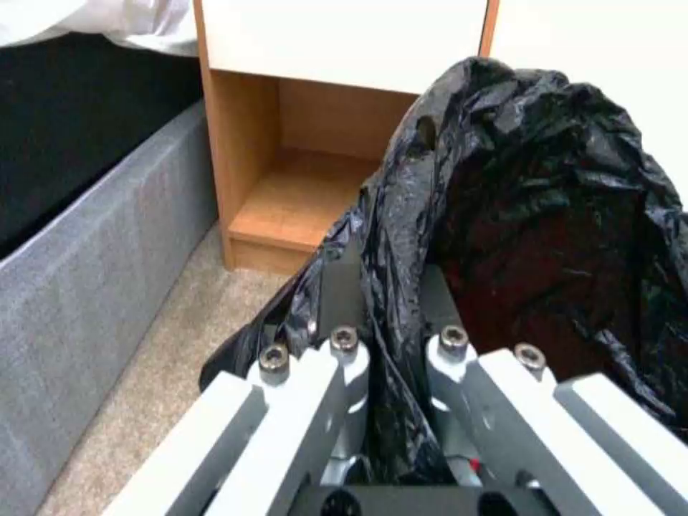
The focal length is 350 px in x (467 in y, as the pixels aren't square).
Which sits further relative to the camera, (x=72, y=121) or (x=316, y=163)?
(x=316, y=163)

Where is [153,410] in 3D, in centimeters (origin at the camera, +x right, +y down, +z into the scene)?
(-25.2, 15.2, 46.0)

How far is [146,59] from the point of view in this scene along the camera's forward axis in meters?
0.530

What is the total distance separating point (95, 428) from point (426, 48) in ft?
1.804

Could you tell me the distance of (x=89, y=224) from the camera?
416 mm

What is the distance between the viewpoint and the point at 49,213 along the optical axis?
0.400 m

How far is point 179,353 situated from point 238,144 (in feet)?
0.929

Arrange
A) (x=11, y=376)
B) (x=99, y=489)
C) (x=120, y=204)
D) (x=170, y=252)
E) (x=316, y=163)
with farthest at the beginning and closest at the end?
(x=316, y=163) → (x=170, y=252) → (x=120, y=204) → (x=99, y=489) → (x=11, y=376)

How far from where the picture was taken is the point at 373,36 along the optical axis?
1.441ft

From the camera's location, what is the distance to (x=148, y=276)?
526mm

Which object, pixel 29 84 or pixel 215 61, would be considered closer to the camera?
pixel 29 84

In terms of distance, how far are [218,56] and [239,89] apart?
0.113 m

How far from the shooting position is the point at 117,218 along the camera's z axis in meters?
0.452

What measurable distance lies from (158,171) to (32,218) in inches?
6.95

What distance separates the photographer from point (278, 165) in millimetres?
796

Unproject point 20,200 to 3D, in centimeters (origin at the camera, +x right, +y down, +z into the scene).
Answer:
(-34.1, -4.5, 36.5)

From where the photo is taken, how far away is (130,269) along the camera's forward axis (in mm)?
483
